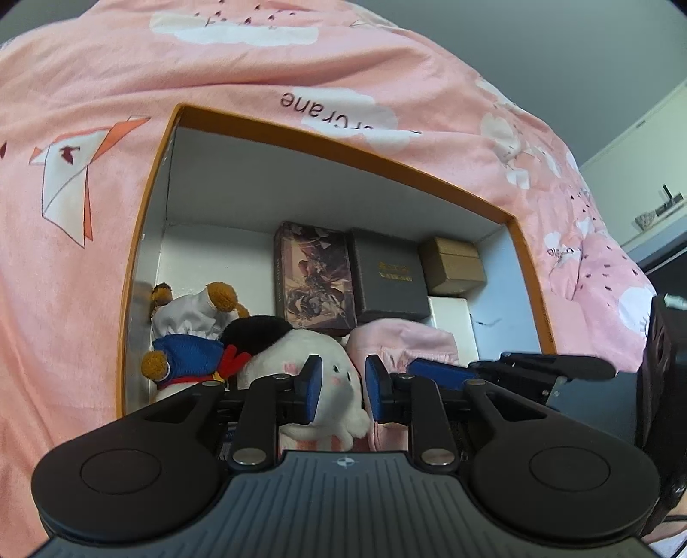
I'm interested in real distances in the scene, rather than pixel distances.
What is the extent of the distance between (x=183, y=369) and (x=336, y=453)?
119 millimetres

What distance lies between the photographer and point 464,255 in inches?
11.72

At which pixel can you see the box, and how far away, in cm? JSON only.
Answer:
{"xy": [344, 146], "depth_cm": 18.5}

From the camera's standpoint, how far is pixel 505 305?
28.3 cm

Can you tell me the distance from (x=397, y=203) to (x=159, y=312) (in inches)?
7.43

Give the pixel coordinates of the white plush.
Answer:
(301, 356)

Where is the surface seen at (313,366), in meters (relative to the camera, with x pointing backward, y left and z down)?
(-0.124, 0.012, 0.031)

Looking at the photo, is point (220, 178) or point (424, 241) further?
point (424, 241)

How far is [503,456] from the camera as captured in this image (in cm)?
5.5

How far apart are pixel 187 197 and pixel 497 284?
0.939 feet

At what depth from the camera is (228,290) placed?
0.571 feet

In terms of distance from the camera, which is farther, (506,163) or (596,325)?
(506,163)

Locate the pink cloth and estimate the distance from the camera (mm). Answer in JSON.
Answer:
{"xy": [404, 339], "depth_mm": 216}

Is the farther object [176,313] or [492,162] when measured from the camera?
[492,162]

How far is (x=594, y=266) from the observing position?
48.4cm

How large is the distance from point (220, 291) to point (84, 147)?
18.3 cm

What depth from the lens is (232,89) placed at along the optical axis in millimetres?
270

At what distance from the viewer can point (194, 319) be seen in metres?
0.164

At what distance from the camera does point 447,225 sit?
0.927ft

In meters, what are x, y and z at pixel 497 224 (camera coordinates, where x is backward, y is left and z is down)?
(-0.287, -0.151, -0.062)
